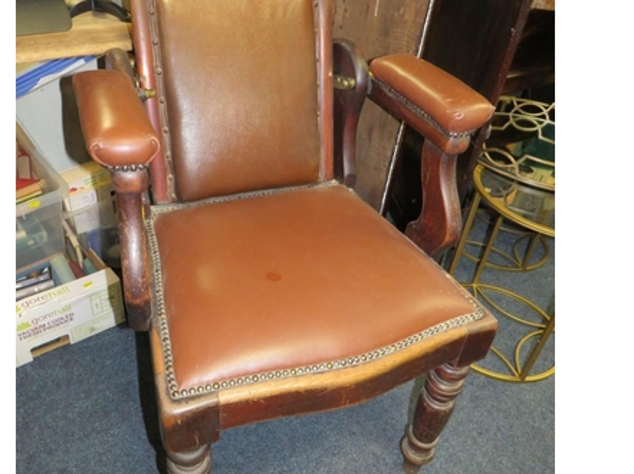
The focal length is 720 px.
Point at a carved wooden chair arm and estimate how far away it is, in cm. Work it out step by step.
Position in the image: (125, 167)
Endpoints: (108, 69), (145, 328)
Size in pixels = sqrt((145 - 108)^2 + (328 - 69)^2) = 262 px
True size: about 37.5 cm
Distance = focal length * true size / size in pixels = 720 * 37.5 / 262 = 103.1 cm
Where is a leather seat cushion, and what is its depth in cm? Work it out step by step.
Position in the image: (291, 286)
Endpoints: (158, 286), (466, 292)
Size in pixels = sqrt((466 - 158)^2 + (292 - 286)^2) = 308 px
True size: about 49.4 cm
Distance = focal length * true size / size in pixels = 720 * 49.4 / 308 = 115.5 cm
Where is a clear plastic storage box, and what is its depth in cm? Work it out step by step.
Position in the image: (39, 211)
Endpoints: (20, 125), (38, 263)
Size in pixels = sqrt((38 - 20)^2 + (263 - 125)^2) = 139 px
True size: about 31.4 cm
Distance = focal length * true size / size in pixels = 720 * 31.4 / 139 = 162.6 cm
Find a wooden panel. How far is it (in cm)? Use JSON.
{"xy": [483, 6], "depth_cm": 159.0}
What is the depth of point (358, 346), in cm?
110.2
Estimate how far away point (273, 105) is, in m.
1.367
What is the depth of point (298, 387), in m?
1.065
